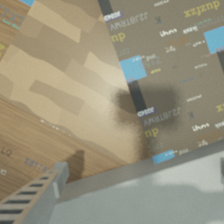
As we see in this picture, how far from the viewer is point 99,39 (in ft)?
0.64

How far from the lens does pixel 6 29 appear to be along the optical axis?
7.97 inches

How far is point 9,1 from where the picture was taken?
201 millimetres

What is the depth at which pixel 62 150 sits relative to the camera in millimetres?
203

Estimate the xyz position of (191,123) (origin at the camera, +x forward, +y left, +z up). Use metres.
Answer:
(0.166, -0.060, -0.008)

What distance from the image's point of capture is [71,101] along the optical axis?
19.9 centimetres

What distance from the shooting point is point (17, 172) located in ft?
0.68

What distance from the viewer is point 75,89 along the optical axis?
0.20m

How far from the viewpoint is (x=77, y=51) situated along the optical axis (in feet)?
0.64

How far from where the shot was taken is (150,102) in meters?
0.17
